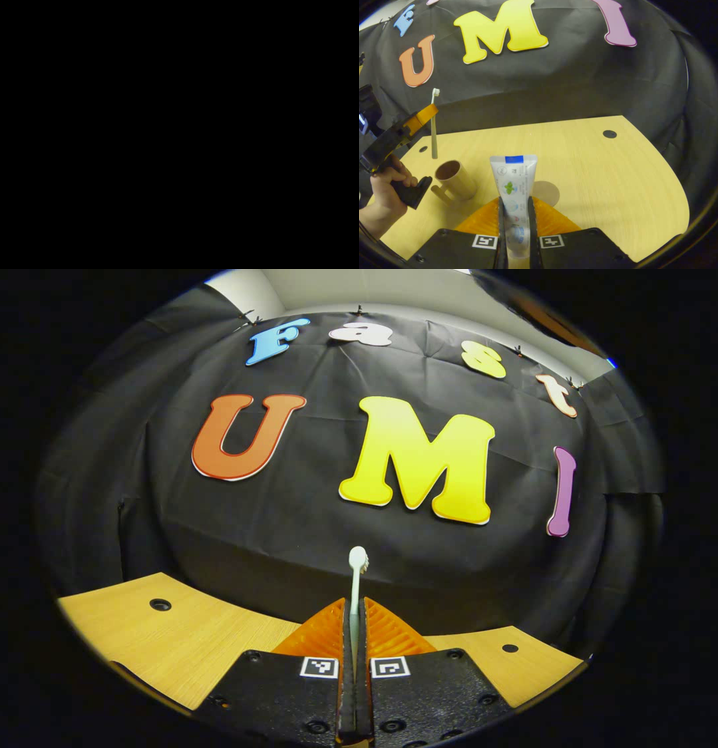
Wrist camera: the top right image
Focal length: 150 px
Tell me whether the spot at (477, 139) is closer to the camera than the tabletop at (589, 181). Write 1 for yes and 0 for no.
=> 0
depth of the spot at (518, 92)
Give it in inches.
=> 22.2
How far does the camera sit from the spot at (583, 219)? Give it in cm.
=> 22.6
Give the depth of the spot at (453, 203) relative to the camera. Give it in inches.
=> 11.2
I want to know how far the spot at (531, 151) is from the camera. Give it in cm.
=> 44.8
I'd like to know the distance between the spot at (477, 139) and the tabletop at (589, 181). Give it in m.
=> 0.466
